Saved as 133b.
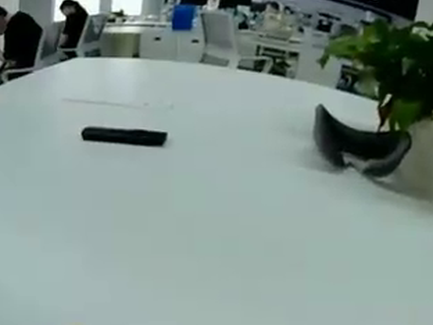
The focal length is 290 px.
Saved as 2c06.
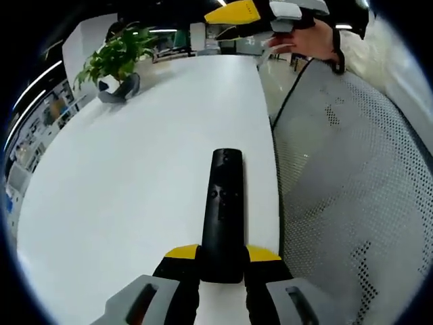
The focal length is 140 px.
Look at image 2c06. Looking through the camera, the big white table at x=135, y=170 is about 18 cm away.
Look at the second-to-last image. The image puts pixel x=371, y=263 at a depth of 27 cm.
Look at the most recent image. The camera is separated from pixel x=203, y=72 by 49 cm.
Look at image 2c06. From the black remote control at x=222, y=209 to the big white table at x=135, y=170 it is 15 cm.
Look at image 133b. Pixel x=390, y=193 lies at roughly 40 cm from the camera.
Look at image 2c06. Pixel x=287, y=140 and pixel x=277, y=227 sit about 13 cm from each other.
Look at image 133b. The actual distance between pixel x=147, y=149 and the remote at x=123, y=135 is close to 5 cm.
